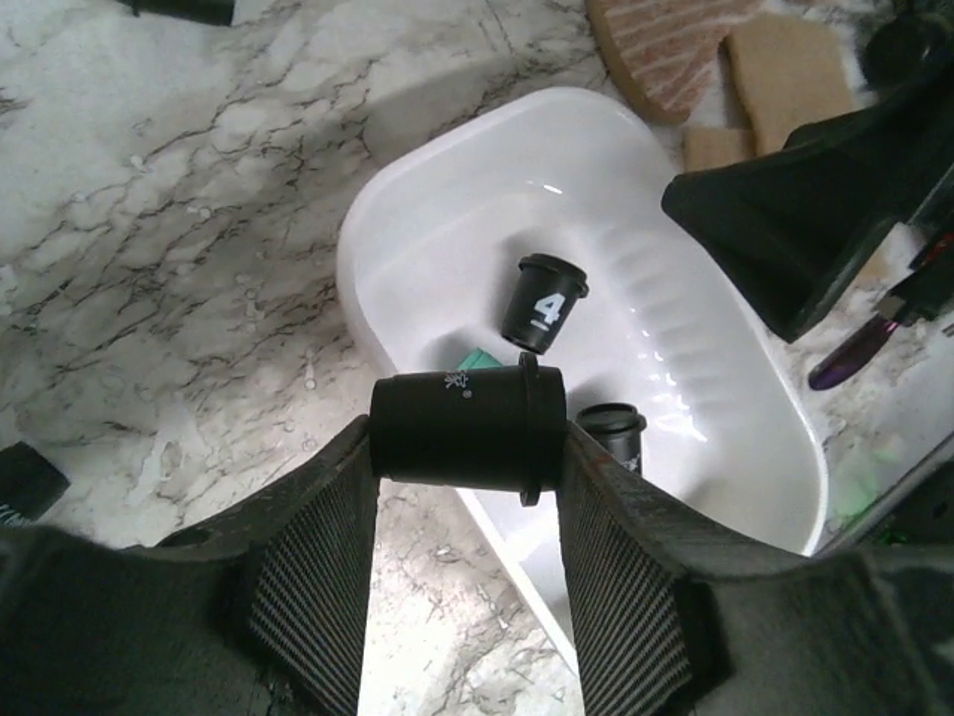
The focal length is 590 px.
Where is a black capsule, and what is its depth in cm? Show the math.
Pixel: (467, 425)
Edges: (372, 410), (565, 434)
Size in the image = √((565 − 372)² + (434 − 410)²) = 194 px
Real size ≈ 4.4 cm
Distance from the camera = focal length × real size ÷ size in the image = 590 × 4.4 ÷ 194 = 13.4 cm
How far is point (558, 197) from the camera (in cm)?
30.9
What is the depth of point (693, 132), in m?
0.344
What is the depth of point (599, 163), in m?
0.284
